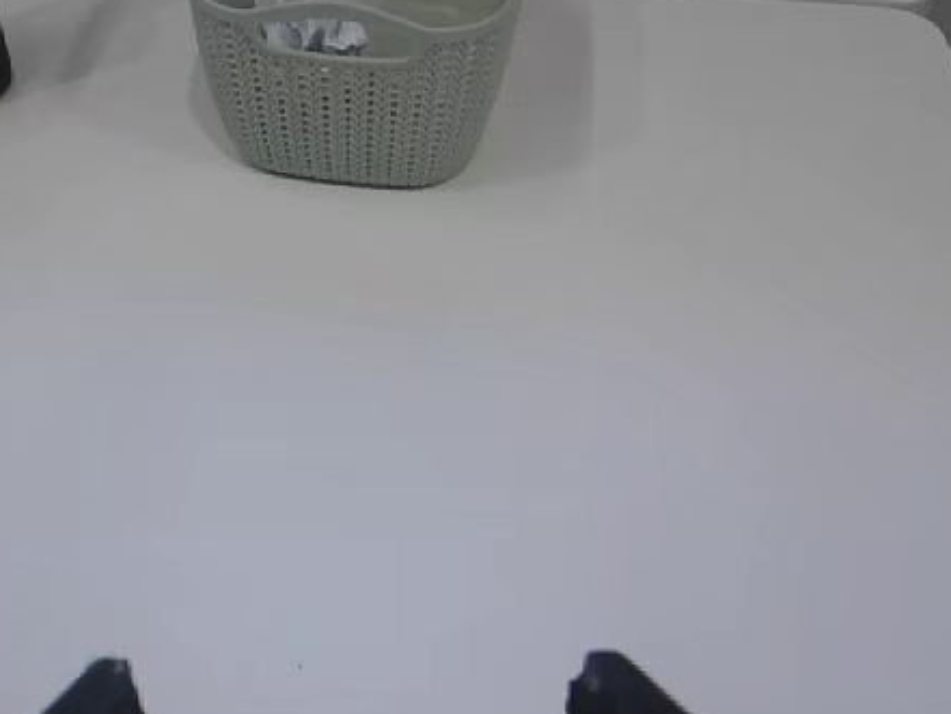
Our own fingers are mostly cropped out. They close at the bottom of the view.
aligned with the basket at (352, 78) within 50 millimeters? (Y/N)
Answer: Y
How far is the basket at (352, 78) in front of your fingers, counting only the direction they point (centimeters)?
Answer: 40.5 centimeters
